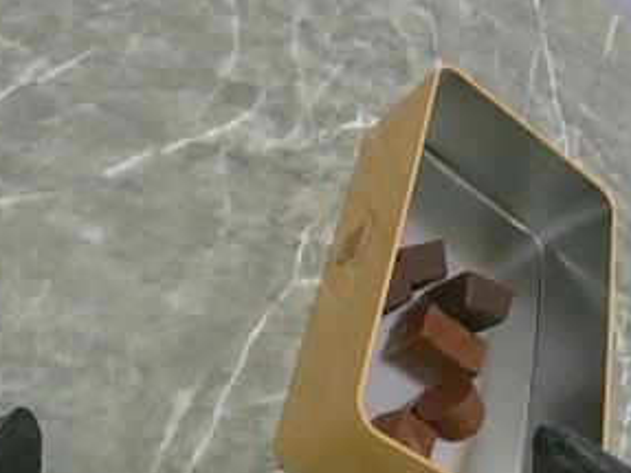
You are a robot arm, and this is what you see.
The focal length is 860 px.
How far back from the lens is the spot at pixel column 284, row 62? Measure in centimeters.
40.5 centimeters.
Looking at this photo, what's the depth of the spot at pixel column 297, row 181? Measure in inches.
14.7 inches.
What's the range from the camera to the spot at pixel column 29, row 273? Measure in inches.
11.1 inches.
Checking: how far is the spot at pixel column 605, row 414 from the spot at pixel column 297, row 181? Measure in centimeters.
16.0 centimeters.
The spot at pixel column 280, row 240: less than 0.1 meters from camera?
Nope.
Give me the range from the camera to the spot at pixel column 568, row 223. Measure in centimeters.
43.3 centimeters.
